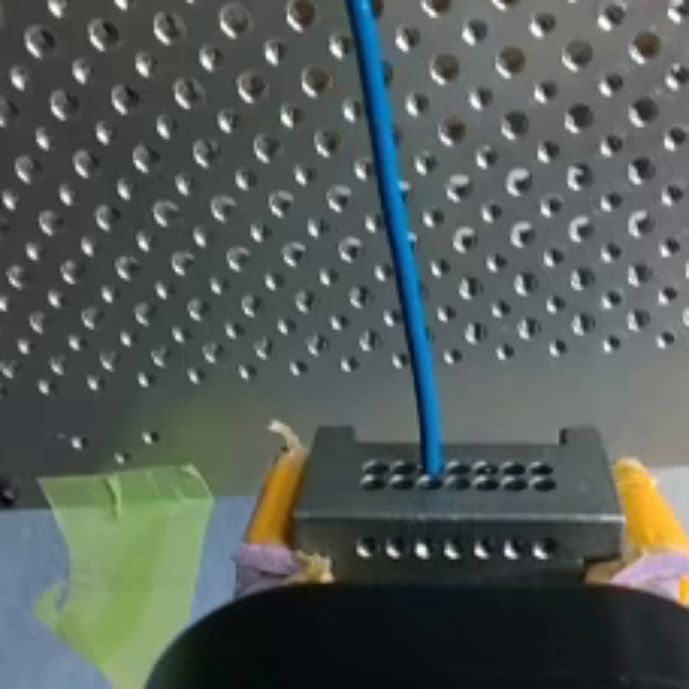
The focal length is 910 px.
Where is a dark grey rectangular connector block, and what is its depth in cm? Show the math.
Position in the image: (512, 518)
Edges: (297, 503), (618, 507)
Span in the image = √((618 - 297)² + (507 - 503)²) = 321 px
Actual span ≈ 4.0 cm
Distance from the camera = focal length × actual span / span in the image = 910 × 4.0 / 321 = 11.3 cm
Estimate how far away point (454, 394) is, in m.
0.36
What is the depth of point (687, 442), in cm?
37.1
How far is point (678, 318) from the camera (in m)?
0.33
